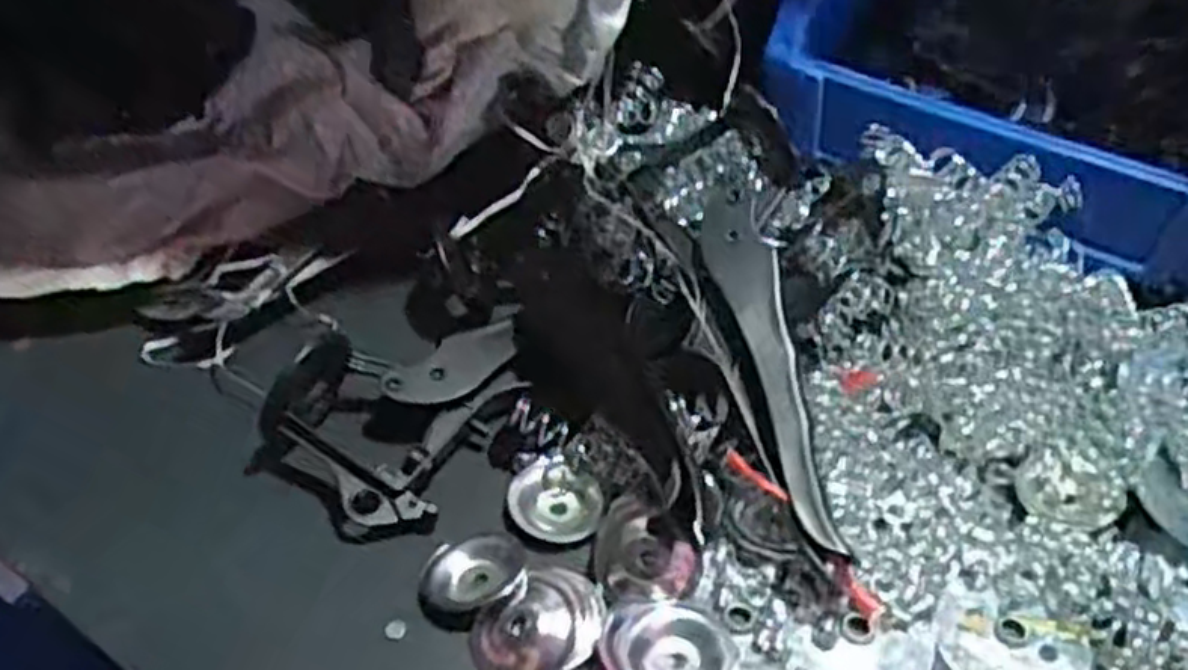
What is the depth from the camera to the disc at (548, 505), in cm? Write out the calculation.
Edge pixels: (504, 501), (605, 502)
Actual span across the line of sight: about 3.4 cm
Span in pixels = sqrt((605 - 504)^2 + (502 - 501)^2) = 101 px
Focal length: about 1050 px
Depth = focal length * actual span / span in pixels = 1050 * 3.4 / 101 = 35.3 cm
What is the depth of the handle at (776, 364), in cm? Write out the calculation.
Edge pixels: (717, 193), (848, 556)
Actual span across the line of sight: about 12.7 cm
Span in pixels = sqrt((848 - 717)^2 + (556 - 193)^2) = 386 px
Depth = focal length * actual span / span in pixels = 1050 * 12.7 / 386 = 34.5 cm
